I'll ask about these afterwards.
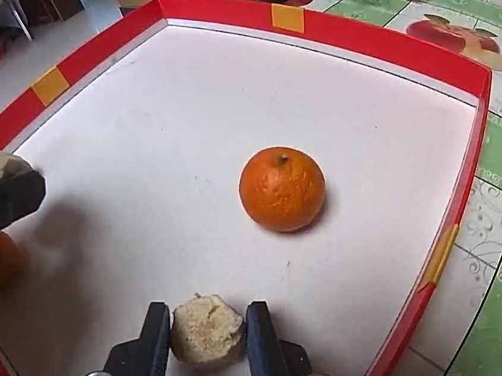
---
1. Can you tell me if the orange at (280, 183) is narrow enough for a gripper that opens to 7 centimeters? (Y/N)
Y.
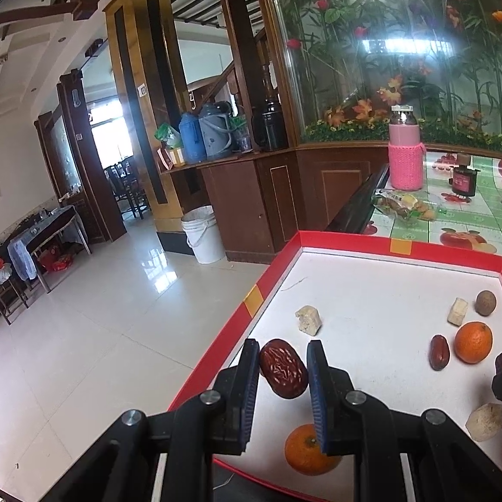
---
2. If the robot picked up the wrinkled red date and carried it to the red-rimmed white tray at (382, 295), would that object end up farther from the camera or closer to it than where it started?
Farther.
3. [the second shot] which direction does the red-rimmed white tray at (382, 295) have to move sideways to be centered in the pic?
Left.
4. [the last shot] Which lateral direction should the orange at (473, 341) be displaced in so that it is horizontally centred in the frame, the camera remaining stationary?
Left.
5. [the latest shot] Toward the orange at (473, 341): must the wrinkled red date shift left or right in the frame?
Right.
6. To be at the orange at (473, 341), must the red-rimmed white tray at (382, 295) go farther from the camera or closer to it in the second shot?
Closer.
